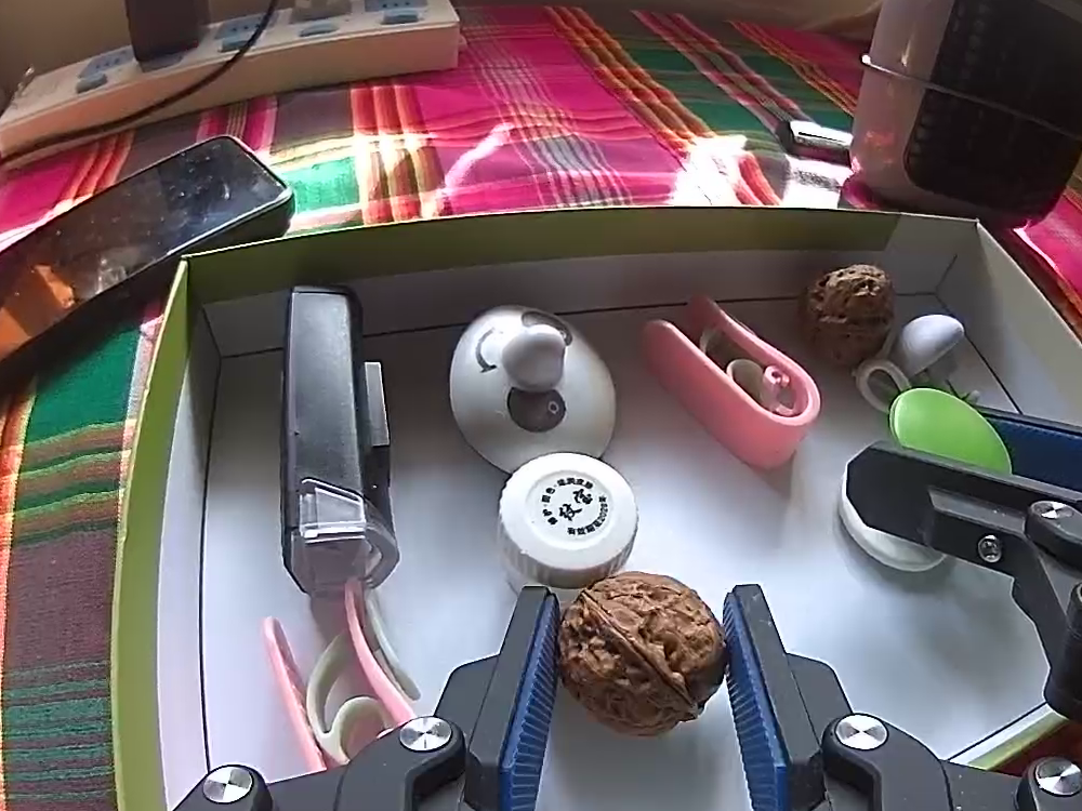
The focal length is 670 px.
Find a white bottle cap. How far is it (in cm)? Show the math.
Location: (567, 506)
Opposite edges: (499, 520), (637, 520)
Size in the image = 637 - 499 = 138 px
Real size: about 2.6 cm
Depth = focal length * real size / size in the image = 670 * 2.6 / 138 = 12.6 cm
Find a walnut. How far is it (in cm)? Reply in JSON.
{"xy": [640, 654], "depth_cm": 10.2}
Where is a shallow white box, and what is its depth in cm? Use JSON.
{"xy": [185, 480], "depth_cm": 11.6}
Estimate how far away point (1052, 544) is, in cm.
9.0
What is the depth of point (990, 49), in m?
0.20
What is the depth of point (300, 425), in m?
0.11
